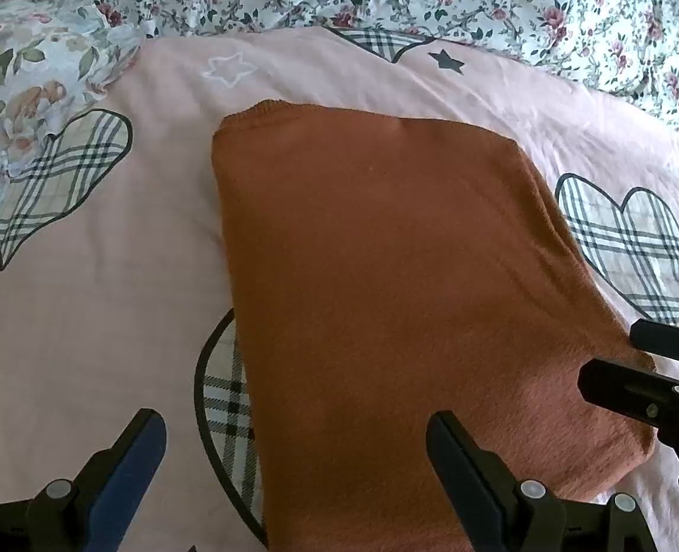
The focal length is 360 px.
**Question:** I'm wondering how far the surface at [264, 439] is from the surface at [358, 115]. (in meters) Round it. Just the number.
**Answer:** 0.25

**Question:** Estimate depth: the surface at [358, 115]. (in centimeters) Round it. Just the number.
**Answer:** 29

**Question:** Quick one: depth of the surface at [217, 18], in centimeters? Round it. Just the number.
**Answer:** 38

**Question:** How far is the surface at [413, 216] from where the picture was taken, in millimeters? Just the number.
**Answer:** 227

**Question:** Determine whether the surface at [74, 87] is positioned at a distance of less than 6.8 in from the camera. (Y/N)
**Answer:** N

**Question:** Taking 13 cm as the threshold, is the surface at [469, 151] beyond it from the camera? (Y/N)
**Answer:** Y

